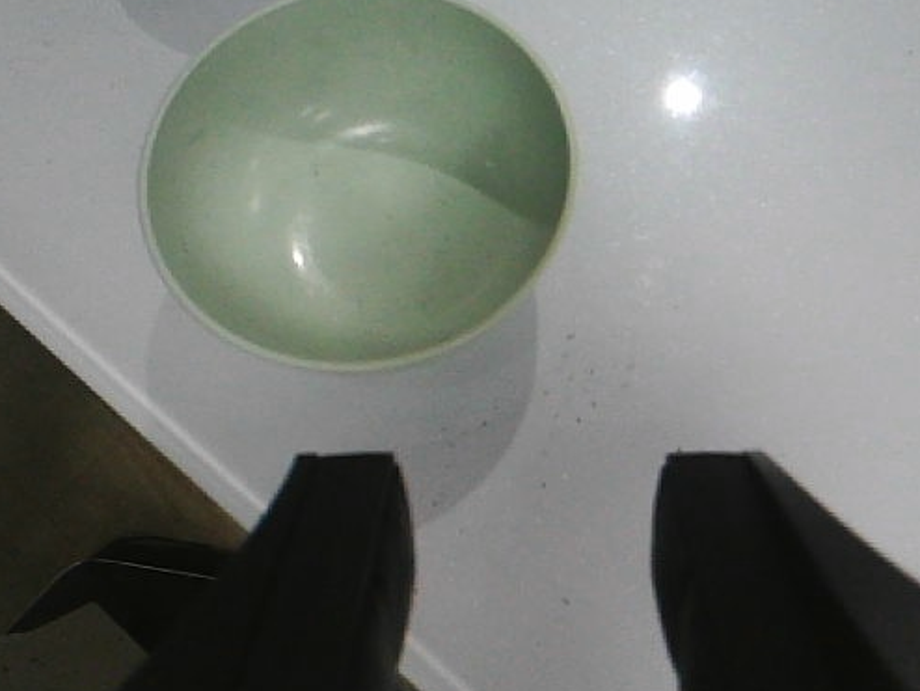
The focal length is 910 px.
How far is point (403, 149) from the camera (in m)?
0.339
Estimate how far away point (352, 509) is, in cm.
9.7
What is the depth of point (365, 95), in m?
0.329
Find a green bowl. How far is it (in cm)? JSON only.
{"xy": [356, 185], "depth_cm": 33.6}
